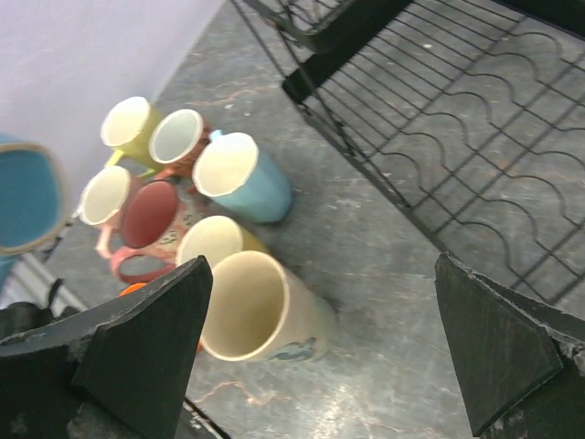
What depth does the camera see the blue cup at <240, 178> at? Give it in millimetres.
I'd say 428 millimetres.
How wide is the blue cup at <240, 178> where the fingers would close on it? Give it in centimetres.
It measures about 7.5 centimetres.
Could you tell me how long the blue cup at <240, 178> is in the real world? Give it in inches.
Roughly 4.8 inches at its longest.
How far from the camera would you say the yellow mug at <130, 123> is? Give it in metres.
About 0.547 metres from the camera.
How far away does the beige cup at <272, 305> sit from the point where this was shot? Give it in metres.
About 0.409 metres from the camera.
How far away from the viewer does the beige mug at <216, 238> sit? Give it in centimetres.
I'd say 43.8 centimetres.
